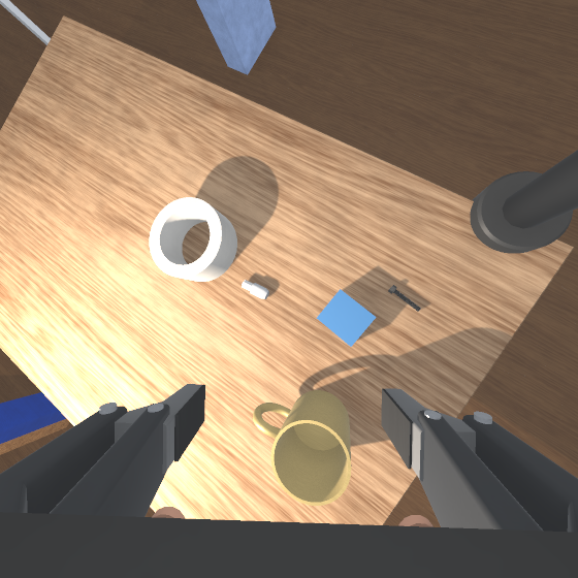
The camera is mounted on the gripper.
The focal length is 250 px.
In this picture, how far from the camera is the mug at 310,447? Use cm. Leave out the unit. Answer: 31.7
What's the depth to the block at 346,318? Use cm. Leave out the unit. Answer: 29.8
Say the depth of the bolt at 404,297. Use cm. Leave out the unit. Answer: 30.6
